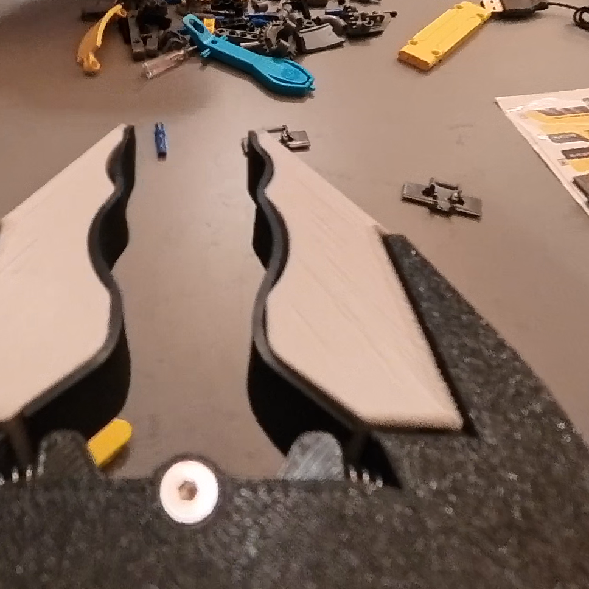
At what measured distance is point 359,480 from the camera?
78 mm

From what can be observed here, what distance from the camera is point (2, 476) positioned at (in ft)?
0.197

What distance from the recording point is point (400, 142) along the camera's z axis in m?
0.287

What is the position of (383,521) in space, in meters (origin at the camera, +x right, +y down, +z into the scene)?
(0.008, 0.021, 0.059)

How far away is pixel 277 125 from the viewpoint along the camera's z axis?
28.1 centimetres

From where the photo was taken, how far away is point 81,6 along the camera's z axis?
0.318m

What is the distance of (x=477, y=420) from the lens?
74 millimetres

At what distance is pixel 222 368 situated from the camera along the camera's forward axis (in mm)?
210

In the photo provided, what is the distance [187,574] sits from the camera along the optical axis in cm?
5.2

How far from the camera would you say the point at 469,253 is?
255 millimetres
